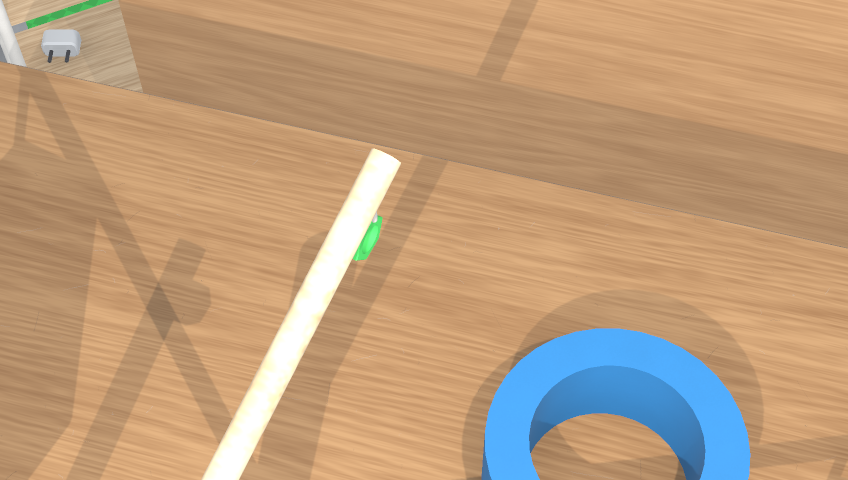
The estimated depth of the point at [487, 453] from the camera is 0.598 m.
In camera coordinates, the point at [584, 355] has a depth of 0.624 m.
The depth of the point at [589, 403] is 0.651 m.
The estimated depth of the point at [692, 407] from the camera is 0.609 m.
The point at [257, 353] appears at a camera distance of 0.680 m.
From the lens, the point at [500, 455] is about 0.597 m away.
